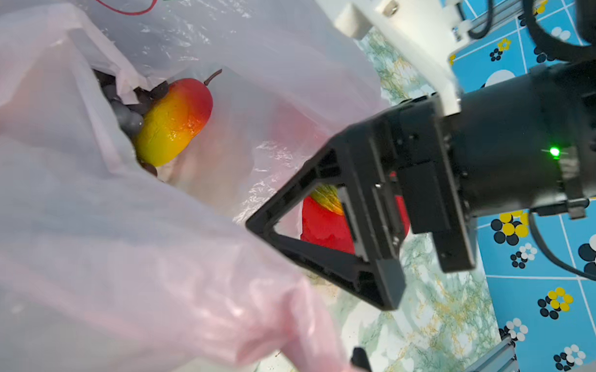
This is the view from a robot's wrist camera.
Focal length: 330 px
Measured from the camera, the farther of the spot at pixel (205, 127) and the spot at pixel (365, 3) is the spot at pixel (205, 127).
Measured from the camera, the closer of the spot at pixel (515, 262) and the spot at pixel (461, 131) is the spot at pixel (461, 131).
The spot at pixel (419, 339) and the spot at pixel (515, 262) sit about 392 mm from each other.
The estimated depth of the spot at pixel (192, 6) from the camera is 239 mm.
